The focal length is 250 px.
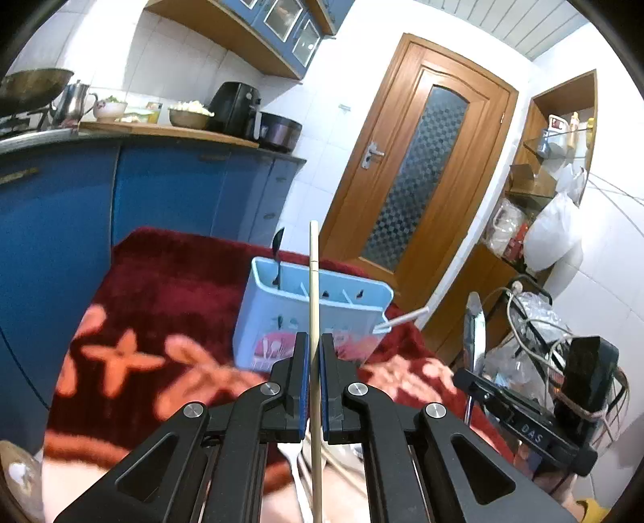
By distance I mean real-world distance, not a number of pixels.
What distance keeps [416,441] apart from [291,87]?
1797 millimetres

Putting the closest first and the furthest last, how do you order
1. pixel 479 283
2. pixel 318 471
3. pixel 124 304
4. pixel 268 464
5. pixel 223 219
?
1. pixel 318 471
2. pixel 268 464
3. pixel 124 304
4. pixel 223 219
5. pixel 479 283

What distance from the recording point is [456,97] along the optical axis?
107.3 cm

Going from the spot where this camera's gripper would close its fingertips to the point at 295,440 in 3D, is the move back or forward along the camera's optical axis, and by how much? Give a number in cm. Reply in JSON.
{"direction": "back", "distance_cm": 6.4}

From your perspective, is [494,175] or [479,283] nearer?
[479,283]

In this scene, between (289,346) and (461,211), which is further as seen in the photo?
(461,211)

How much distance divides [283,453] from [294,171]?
1.54 meters

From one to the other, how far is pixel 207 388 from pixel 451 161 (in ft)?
5.27

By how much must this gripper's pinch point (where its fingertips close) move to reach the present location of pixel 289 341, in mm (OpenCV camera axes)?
(-28, 34, 123)

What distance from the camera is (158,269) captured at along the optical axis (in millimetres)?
341

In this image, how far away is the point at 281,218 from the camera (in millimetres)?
1651

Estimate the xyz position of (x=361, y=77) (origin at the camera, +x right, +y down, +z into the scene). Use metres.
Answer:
(0.280, -1.247, 1.175)

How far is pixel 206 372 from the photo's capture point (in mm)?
233

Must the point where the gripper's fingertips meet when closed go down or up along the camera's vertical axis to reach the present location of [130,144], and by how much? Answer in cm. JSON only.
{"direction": "up", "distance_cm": 33.0}

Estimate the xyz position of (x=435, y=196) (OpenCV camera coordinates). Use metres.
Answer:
(0.730, -0.488, 1.349)

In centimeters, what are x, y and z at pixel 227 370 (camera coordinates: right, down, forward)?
(-9.8, 10.5, 24.8)

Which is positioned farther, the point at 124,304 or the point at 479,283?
the point at 479,283

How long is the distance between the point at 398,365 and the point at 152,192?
695mm

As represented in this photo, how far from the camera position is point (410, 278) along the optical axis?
1574 millimetres

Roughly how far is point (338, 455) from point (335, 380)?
6.94 inches

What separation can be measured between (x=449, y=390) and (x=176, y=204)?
2.724ft

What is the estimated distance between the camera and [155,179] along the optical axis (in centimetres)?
52.1

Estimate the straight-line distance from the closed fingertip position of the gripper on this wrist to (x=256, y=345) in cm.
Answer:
14.0

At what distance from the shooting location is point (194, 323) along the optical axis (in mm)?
293

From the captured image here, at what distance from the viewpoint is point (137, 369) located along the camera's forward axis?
19.3 centimetres

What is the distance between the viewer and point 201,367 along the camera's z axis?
23.6 centimetres

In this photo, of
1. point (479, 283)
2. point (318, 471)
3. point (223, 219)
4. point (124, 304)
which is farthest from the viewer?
point (479, 283)
